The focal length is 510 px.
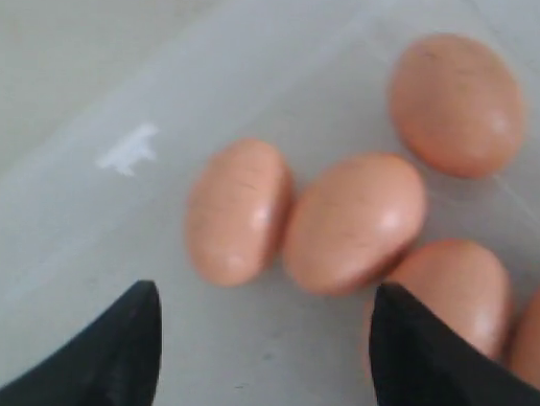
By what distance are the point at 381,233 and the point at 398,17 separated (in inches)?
4.67

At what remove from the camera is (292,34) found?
24.3 cm

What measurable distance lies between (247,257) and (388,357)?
0.281 feet

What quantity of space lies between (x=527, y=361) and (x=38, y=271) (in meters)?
0.218

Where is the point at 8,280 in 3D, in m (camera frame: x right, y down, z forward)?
(-0.131, 0.039, 0.264)

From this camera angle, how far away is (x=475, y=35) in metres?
0.219

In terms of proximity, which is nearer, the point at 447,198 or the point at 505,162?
the point at 505,162

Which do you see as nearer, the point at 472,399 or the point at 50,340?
the point at 472,399

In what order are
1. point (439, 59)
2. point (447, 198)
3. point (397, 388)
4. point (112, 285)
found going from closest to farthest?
point (397, 388), point (439, 59), point (447, 198), point (112, 285)

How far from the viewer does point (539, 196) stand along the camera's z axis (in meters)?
0.195

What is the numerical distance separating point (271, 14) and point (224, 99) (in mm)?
50

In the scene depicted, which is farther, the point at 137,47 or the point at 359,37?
the point at 137,47

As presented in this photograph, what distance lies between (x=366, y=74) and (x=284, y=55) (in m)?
0.040

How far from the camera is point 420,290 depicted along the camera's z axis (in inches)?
6.13

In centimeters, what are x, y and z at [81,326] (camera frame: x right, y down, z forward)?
(-8.8, 5.8, 24.5)

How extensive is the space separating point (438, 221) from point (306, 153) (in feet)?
0.209

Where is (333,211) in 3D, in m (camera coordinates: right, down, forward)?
(0.021, 0.003, 0.168)

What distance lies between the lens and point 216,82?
0.829 ft

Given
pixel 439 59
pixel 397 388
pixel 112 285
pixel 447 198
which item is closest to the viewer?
pixel 397 388

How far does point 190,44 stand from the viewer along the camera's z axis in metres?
0.268

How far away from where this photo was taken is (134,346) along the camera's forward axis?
0.098 m

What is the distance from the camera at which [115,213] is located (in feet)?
0.831

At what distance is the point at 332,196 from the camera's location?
6.70 inches
